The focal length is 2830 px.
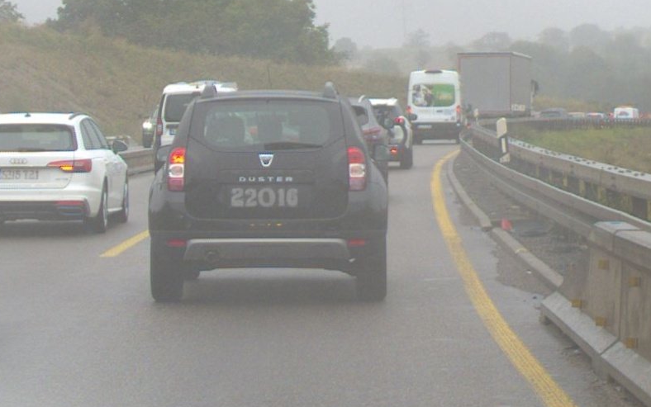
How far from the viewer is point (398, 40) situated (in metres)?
16.9

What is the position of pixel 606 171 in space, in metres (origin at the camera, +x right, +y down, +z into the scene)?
(1.68, -0.19, 16.90)

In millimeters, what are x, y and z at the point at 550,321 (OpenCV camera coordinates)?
(1338, 699, 16880)

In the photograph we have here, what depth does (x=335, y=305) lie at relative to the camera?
2076cm

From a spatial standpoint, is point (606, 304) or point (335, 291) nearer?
point (606, 304)

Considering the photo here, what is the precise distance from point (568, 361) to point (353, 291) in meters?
3.83

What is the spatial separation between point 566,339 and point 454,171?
1.20 meters

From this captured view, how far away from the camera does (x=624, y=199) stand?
16877mm

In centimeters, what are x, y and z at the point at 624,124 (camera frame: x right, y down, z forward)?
(178, -47, 1687)

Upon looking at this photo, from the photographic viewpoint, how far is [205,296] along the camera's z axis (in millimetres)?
20769

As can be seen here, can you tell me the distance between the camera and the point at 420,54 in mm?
16962

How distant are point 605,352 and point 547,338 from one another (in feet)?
1.18

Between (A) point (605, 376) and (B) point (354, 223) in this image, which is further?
(B) point (354, 223)

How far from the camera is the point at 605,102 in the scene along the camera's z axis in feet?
55.5

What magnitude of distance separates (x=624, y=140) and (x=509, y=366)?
59.5 inches

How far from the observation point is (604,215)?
16901 millimetres

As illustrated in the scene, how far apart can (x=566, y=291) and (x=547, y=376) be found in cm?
52

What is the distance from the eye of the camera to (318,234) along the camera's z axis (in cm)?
2046

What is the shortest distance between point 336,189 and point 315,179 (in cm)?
17

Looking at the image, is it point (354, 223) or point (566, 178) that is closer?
point (566, 178)

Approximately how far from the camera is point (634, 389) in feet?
48.9
